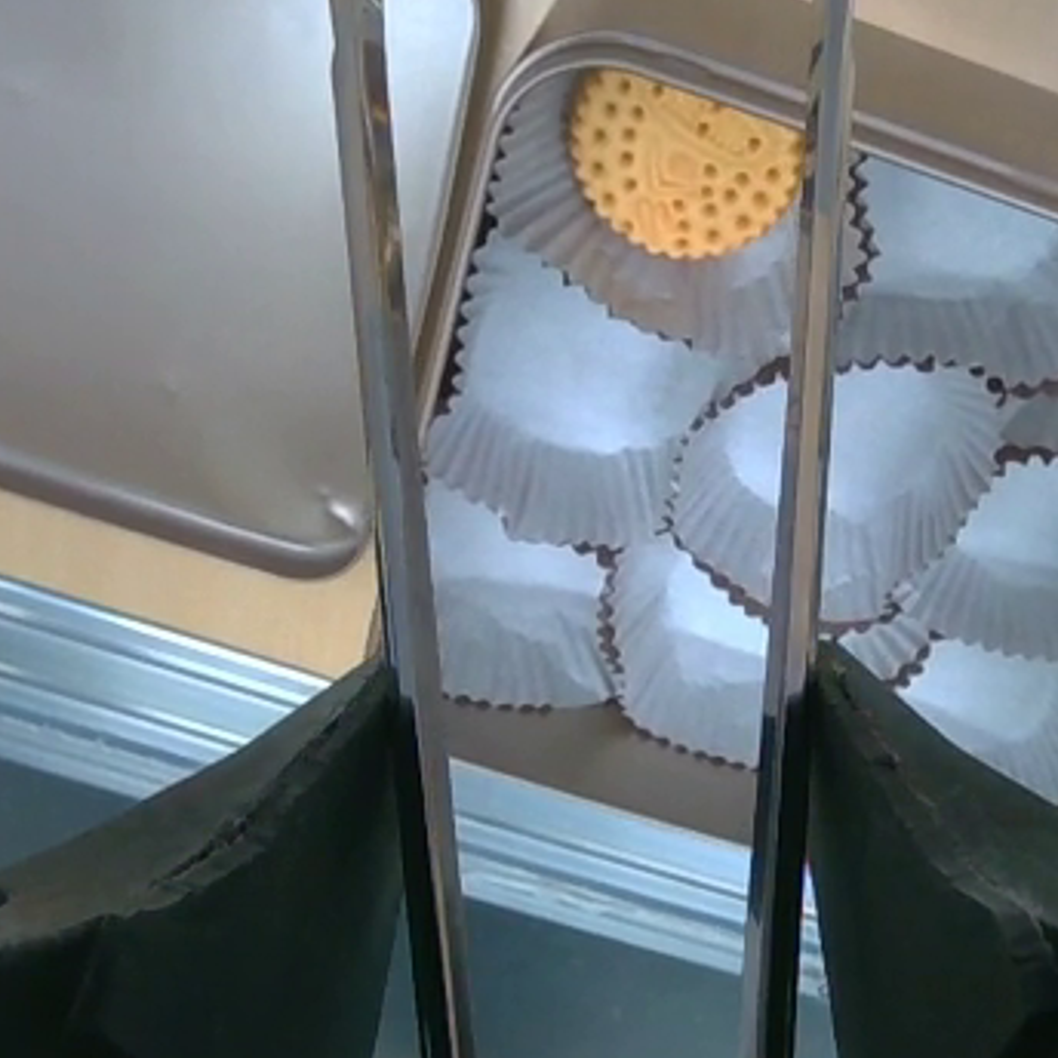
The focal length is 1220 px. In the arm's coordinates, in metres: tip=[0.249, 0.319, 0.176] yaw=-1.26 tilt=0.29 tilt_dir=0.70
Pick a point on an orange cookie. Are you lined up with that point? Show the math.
Orange cookie: at (690, 176)
Going straight down, the gripper lands at: (697, 253)
Error right in the picture ≈ -0.002 m
Error up in the picture ≈ 0.017 m
Picture right, in the arm's axes = (cos(yaw), sin(yaw)) = (cos(-1.26), sin(-1.26)) = (0.306, -0.952)
Picture up, in the arm's axes = (-sin(yaw), cos(yaw)) = (0.952, 0.306)
Move = error right × picture right + error up × picture up = -0.002 × (0.306, -0.952) + 0.017 × (0.952, 0.306) = (0.016, 0.007) m
Goal = tip + move = (0.249, 0.319) + (0.016, 0.007) = (0.265, 0.326) m
Distance to move = √(0.016² + 0.007²) = 0.017 m
Lined up (within 0.02 m)? 0.017 < 0.02, so yes
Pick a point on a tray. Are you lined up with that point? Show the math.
Tray: at (7, 216)
Going straight down, the gripper lands at: (697, 253)
Error right in the picture ≈ -0.166 m
Error up in the picture ≈ 0.000 m
Picture right, in the arm's axes = (cos(yaw), sin(yaw)) = (cos(-1.26), sin(-1.26)) = (0.306, -0.952)
Picture up, in the arm's axes = (-sin(yaw), cos(yaw)) = (0.952, 0.306)
Move = error right × picture right + error up × picture up = -0.166 × (0.306, -0.952) + 0.000 × (0.952, 0.306) = (-0.051, 0.158) m
Goal = tip + move = (0.249, 0.319) + (-0.051, 0.158) = (0.198, 0.477) m
Distance to move = √((-0.051)² + 0.158²) = 0.166 m
Lined up (within 0.02 m)? 0.166 ≥ 0.02, so no
